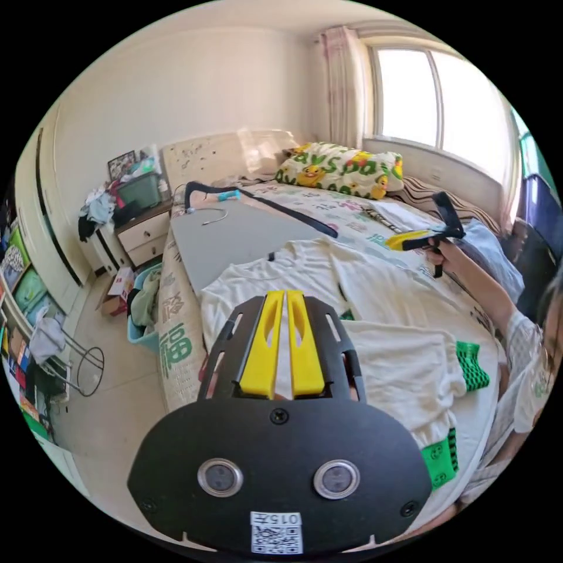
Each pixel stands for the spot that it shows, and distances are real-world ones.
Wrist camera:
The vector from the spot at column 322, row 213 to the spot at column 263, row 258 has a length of 52.2 cm.
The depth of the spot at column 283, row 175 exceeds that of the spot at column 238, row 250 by 87.4 cm.
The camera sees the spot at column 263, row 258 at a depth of 49.9 cm.
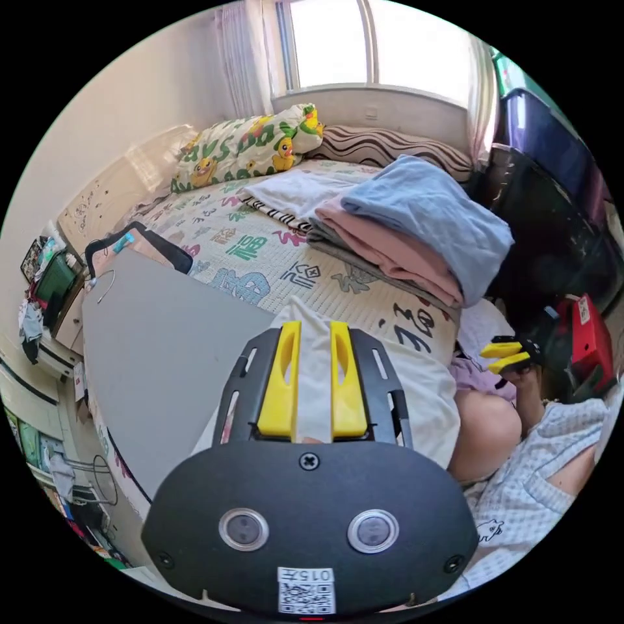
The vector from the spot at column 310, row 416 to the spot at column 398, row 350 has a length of 19.0 cm.
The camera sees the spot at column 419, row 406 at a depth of 24.4 cm.
